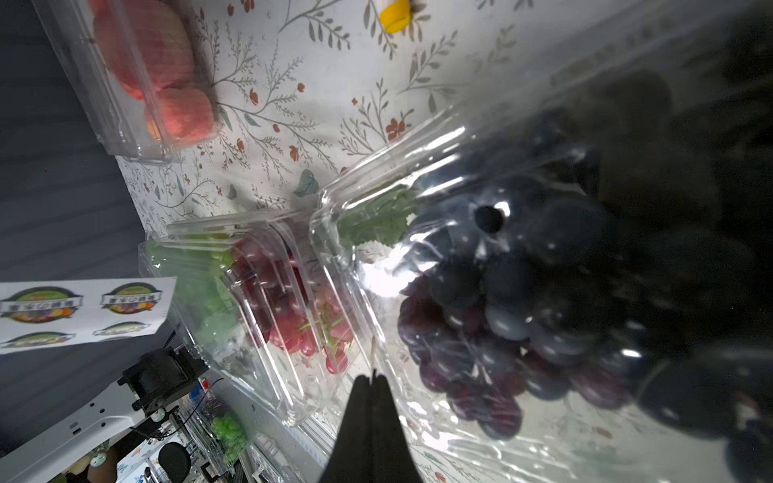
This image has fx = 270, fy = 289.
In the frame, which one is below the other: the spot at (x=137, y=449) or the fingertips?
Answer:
The spot at (x=137, y=449).
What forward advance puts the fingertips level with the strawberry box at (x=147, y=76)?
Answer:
Approx. 0.176 meters.
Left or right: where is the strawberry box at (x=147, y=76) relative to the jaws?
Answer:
Left.
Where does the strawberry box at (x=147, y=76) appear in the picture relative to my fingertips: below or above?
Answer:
Above.
